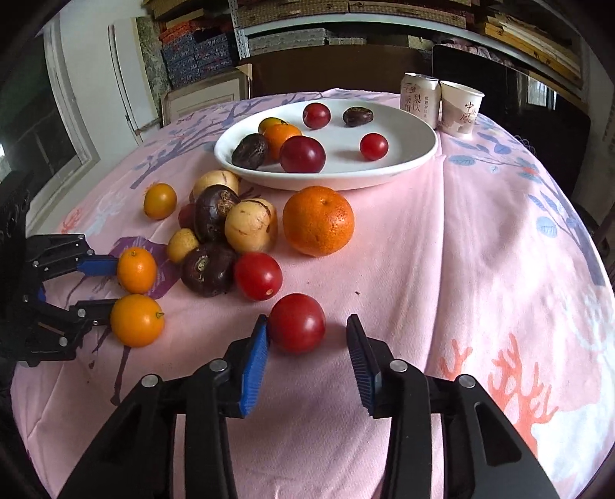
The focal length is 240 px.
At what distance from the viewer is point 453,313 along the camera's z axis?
0.389 ft

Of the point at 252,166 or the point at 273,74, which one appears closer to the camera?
the point at 252,166

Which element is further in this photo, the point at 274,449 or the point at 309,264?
the point at 309,264

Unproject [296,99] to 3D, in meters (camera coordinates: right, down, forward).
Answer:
(-0.029, -0.357, 0.430)

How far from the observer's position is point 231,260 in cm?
14.7

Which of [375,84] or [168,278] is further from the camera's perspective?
[375,84]

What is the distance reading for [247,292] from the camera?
0.133 meters

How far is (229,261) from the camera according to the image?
0.145m

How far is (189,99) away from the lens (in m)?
0.990

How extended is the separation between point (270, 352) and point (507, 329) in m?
0.146

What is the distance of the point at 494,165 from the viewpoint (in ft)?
0.698

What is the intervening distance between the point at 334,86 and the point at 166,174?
0.964 meters

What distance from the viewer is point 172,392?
65 mm

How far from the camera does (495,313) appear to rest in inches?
4.42

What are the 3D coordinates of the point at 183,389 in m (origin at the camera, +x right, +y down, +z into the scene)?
(-0.045, 0.046, 0.067)

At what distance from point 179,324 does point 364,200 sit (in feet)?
0.568

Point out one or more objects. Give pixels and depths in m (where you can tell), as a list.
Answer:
- red tomato (297, 322): 0.108 m
- white oval plate (415, 153)
- drink can (419, 98): 0.255 m

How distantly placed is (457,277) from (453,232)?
45 millimetres
